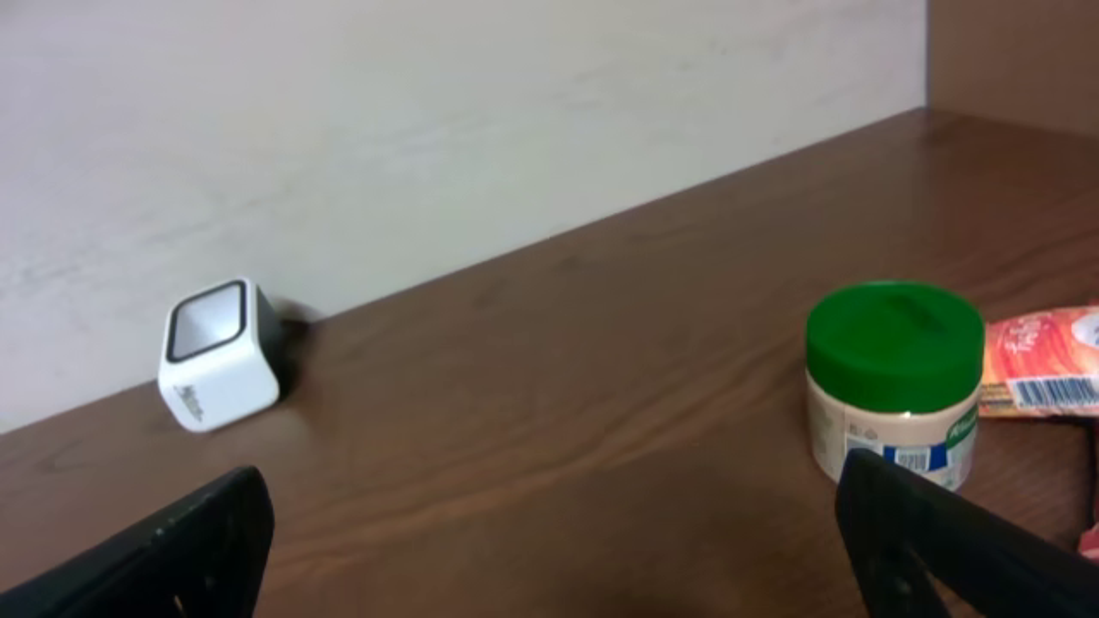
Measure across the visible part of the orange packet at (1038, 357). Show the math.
Actual size ≈ 5.2 cm
Edges: (1038, 311), (1038, 416)
Size in pixels = 416 - 311 = 105 px
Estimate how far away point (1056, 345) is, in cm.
25.1
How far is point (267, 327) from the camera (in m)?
0.522
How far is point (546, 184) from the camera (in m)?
0.596
